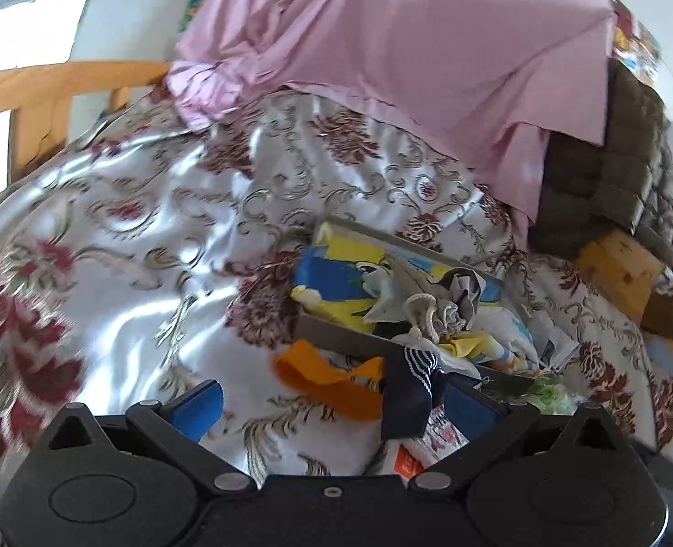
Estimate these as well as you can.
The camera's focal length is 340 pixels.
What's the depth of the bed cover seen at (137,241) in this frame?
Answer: 25.6 cm.
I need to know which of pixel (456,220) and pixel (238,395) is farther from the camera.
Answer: Pixel (456,220).
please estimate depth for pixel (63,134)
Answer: 36.4 cm.
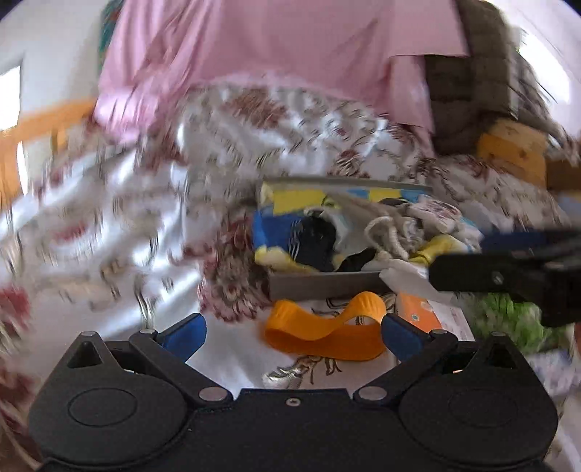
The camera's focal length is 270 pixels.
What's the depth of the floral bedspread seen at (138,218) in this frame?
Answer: 24.4 cm.
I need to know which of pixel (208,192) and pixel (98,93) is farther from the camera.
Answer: Pixel (98,93).
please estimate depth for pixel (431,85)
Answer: 66.2 cm.
